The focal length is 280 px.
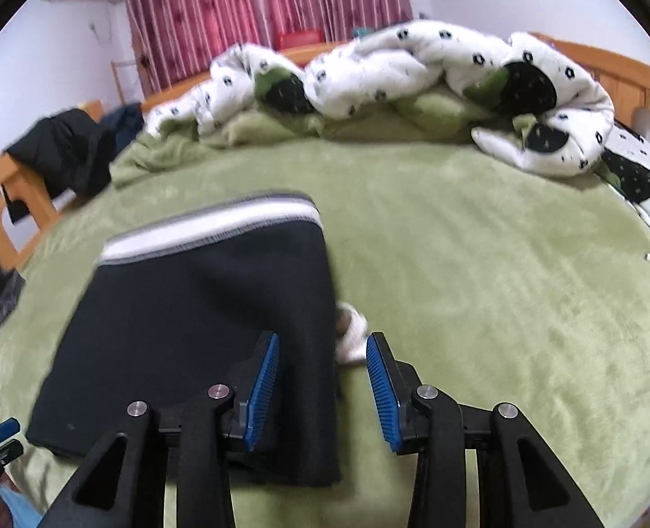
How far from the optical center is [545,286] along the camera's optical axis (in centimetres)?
21.1

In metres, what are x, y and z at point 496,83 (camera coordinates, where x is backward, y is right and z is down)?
(-0.373, 0.330, -0.349)

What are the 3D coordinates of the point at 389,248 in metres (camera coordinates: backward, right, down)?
(-0.295, 0.070, -0.017)

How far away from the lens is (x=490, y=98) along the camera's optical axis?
409mm

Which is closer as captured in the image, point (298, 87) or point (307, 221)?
point (307, 221)

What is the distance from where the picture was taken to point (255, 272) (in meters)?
0.208

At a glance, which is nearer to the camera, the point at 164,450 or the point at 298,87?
the point at 164,450

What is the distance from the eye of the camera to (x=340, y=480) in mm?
134

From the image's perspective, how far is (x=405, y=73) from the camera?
445mm

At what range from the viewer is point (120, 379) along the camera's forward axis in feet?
0.531

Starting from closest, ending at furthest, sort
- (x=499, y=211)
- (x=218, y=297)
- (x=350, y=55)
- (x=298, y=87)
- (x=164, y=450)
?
(x=164, y=450), (x=218, y=297), (x=499, y=211), (x=350, y=55), (x=298, y=87)

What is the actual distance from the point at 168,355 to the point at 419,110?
0.595 meters

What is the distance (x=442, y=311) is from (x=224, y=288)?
0.181m

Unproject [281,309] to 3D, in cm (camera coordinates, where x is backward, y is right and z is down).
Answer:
(-18.2, -2.9, 3.0)

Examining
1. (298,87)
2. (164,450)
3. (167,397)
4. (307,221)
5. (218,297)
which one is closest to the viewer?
(164,450)

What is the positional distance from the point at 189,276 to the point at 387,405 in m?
0.206

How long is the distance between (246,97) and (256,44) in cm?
170.7

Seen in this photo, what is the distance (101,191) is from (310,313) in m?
1.133

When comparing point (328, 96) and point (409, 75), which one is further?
point (328, 96)

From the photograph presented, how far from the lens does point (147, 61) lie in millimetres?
1608

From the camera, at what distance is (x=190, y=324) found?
195mm

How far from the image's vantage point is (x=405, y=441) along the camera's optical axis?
0.062m

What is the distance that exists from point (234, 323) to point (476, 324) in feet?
0.628
